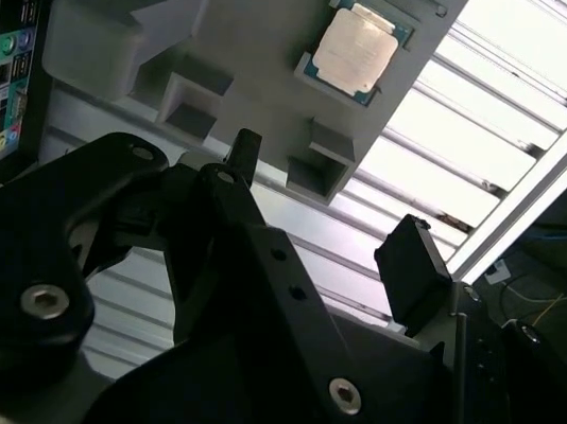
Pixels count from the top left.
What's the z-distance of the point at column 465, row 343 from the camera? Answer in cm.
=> Around 8.9 cm.
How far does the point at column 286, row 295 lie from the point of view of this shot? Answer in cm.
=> Around 7.4 cm.
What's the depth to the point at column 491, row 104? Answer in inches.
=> Around 11.3 in.
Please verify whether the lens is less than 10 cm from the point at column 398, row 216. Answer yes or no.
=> No.
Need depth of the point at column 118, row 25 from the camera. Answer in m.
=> Around 0.144 m.
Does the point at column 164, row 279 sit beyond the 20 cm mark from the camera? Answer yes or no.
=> Yes.
